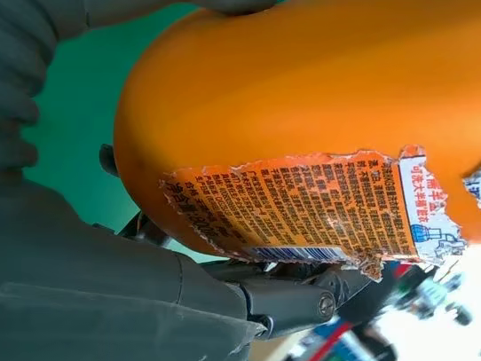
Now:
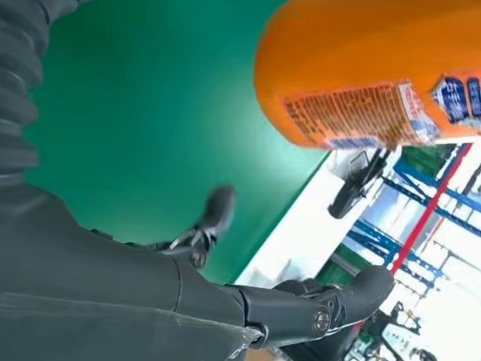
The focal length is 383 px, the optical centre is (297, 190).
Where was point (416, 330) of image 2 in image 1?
[455, 286]
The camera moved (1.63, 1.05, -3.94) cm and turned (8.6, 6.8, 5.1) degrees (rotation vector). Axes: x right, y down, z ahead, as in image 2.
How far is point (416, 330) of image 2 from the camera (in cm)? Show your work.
Match in image 1: (455, 286)
Lens distortion: small
With the camera's turn undone = (455, 286) rotated by (-8.6, -6.8, -5.1) degrees = (420, 331)
Parallax in x = 420 - 416 = 4 px, too small to triangulate
Estimated depth ≈ 349.7 cm
